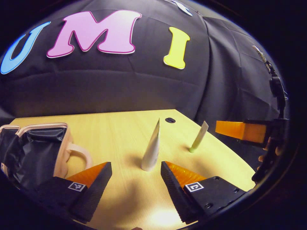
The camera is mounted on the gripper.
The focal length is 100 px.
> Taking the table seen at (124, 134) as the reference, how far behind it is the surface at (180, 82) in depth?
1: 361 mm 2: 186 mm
2: 186 mm
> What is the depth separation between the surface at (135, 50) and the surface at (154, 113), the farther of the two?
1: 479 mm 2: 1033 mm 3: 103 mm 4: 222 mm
4: 222 mm
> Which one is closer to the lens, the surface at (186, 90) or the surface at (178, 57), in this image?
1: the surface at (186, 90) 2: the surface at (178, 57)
2: the surface at (178, 57)
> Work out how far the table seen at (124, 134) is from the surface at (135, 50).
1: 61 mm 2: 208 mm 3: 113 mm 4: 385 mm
4: 385 mm
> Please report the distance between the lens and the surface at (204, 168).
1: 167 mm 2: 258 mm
2: 258 mm
